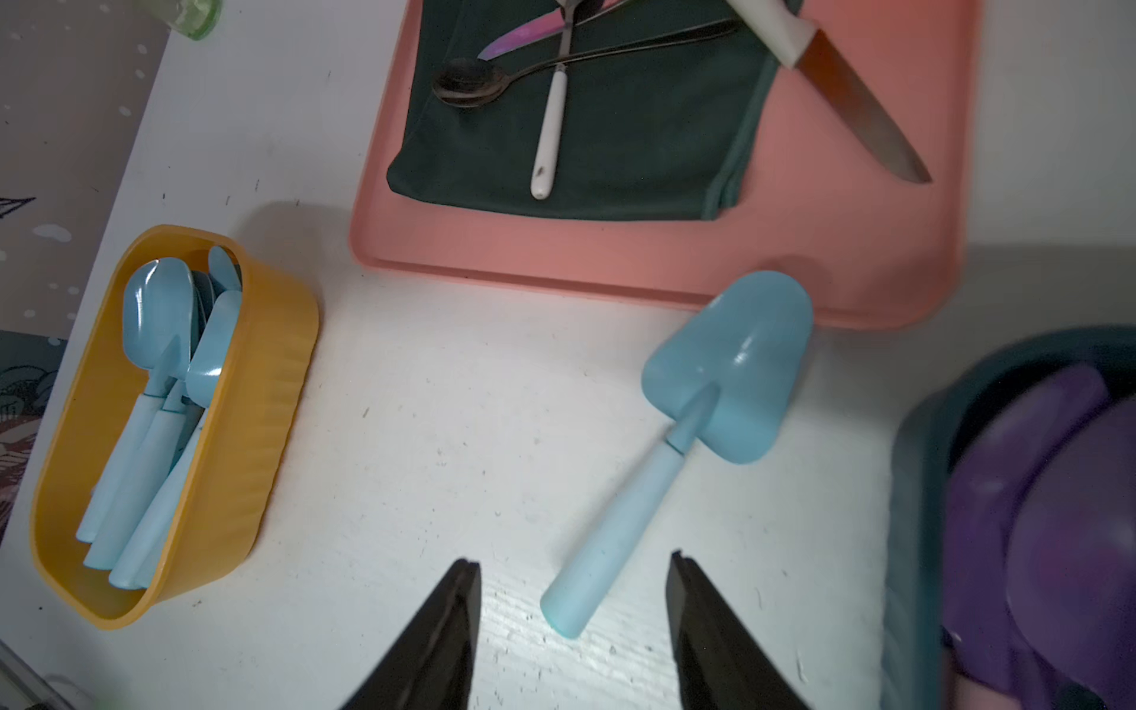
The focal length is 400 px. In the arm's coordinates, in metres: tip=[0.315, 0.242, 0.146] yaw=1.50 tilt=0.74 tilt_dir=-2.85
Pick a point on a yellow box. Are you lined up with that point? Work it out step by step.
Yellow box: at (258, 394)
Going straight down, the gripper lands at: (643, 506)
Error right in the picture ≈ -0.259 m
Error up in the picture ≈ 0.057 m
Picture right, in the arm's axes = (cos(yaw), sin(yaw)) = (cos(1.50), sin(1.50)) = (0.071, 0.997)
Picture up, in the arm's axes = (-sin(yaw), cos(yaw)) = (-0.997, 0.071)
Move = error right * picture right + error up * picture up = -0.259 * (0.071, 0.997) + 0.057 * (-0.997, 0.071) = (-0.075, -0.254) m
Target = tip + move = (0.315, 0.242) + (-0.075, -0.254) = (0.240, -0.012) m
Length of the move = sqrt((-0.075)^2 + (-0.254)^2) = 0.265 m
Lined up (within 0.02 m)? 0.265 >= 0.02, so no
